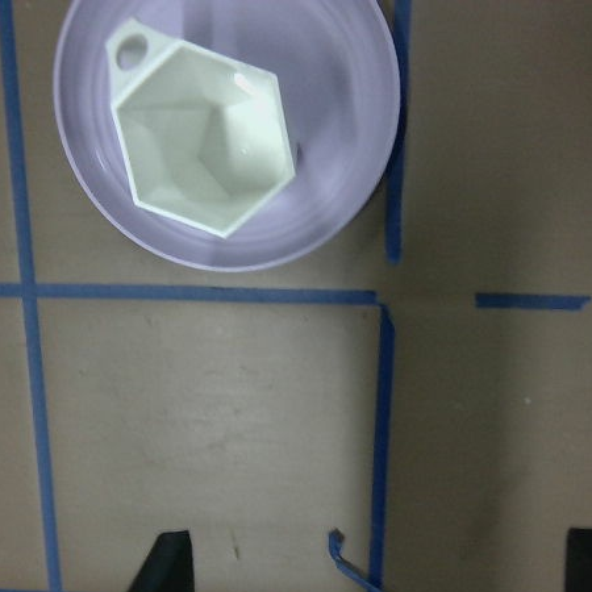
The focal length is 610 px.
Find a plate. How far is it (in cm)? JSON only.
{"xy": [338, 171], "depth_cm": 37.2}
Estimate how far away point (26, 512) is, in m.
0.446
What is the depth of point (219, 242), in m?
0.385
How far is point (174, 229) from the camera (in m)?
0.381
